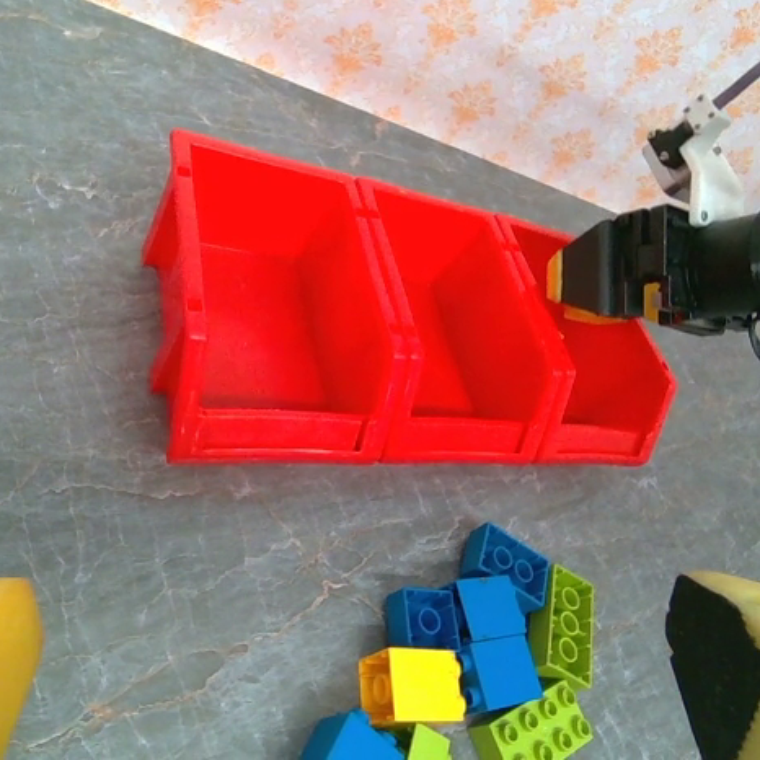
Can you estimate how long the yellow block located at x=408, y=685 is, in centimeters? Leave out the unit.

4.8

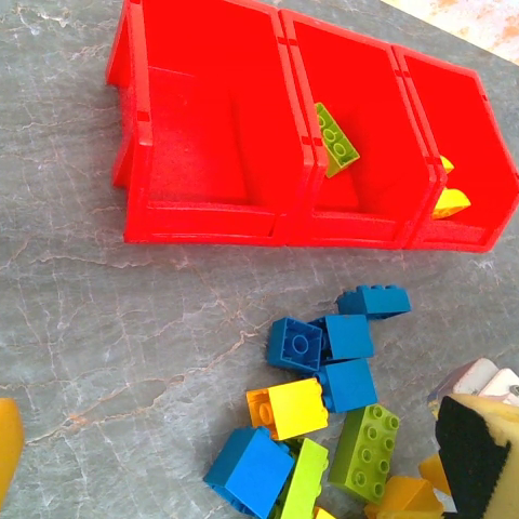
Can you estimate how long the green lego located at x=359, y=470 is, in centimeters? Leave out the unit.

6.3

